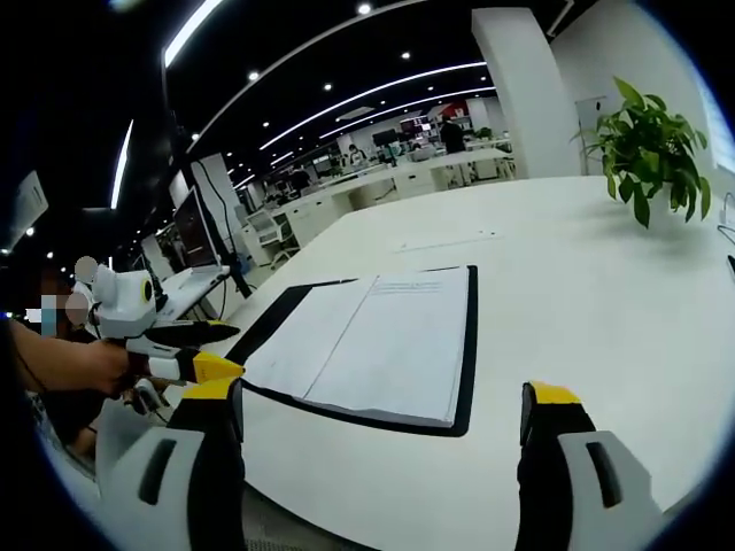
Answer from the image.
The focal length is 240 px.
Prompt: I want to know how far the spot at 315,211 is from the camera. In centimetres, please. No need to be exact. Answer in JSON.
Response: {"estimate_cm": 272}

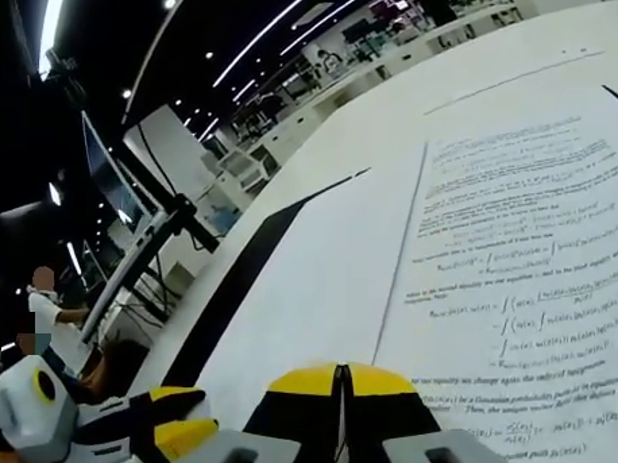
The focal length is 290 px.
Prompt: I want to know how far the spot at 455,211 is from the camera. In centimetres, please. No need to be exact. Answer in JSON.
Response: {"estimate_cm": 15}

